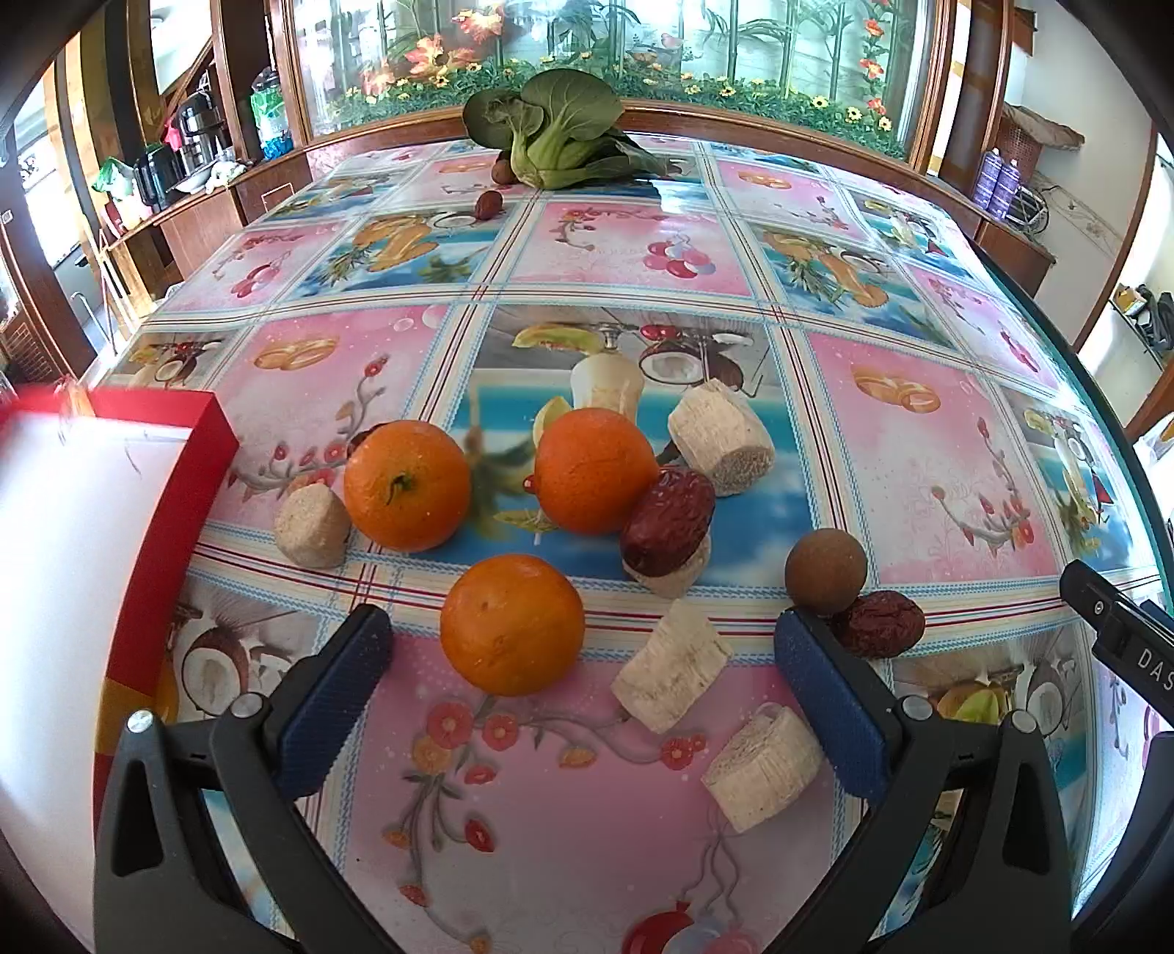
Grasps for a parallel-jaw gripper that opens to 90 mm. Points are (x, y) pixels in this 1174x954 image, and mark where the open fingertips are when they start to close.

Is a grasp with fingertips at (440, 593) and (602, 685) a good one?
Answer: Yes

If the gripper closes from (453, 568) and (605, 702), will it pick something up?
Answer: Yes

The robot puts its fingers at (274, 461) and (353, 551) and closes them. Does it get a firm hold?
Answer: No

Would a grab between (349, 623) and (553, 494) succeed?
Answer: No

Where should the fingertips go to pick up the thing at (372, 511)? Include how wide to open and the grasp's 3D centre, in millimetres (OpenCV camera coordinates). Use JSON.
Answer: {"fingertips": [[334, 557], [505, 462]], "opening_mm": 59, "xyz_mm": [-47, 7, 124]}

